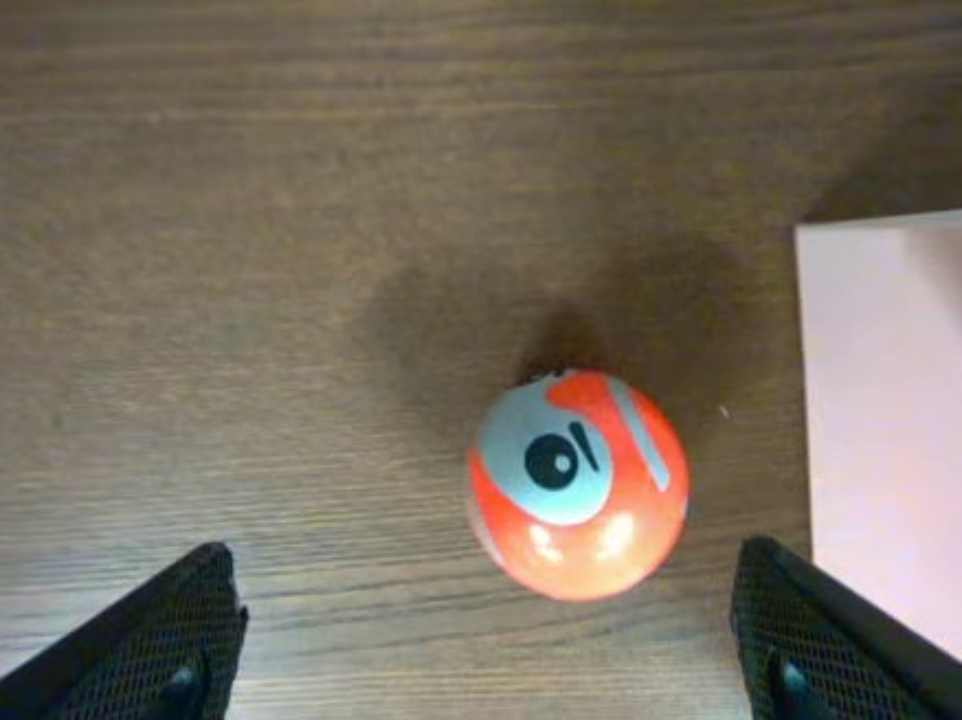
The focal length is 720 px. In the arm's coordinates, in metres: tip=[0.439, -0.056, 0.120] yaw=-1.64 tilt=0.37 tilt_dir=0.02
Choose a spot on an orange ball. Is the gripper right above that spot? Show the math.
Orange ball: at (576, 464)
Where the gripper would land: (503, 435)
Offset right in the image ~ 0.017 m
Offset up in the image ~ -0.005 m
Image right, in the arm's axes = (cos(yaw), sin(yaw)) = (cos(-1.64), sin(-1.64)) = (-0.069, -0.998)
Image up, in the arm's axes = (-sin(yaw), cos(yaw)) = (0.998, -0.069)
Move = offset right * image right + offset up * image up = 0.017 * (-0.069, -0.998) + (-0.005) * (0.998, -0.069) = (-0.006, -0.017) m
New position = tip + move = (0.439, -0.056) + (-0.006, -0.017) = (0.433, -0.073) m
Distance to move = sqrt((-0.006)**2 + (-0.017)**2) = 0.018 m
Lined up (within 0.02 m)? 0.018 < 0.02, so yes
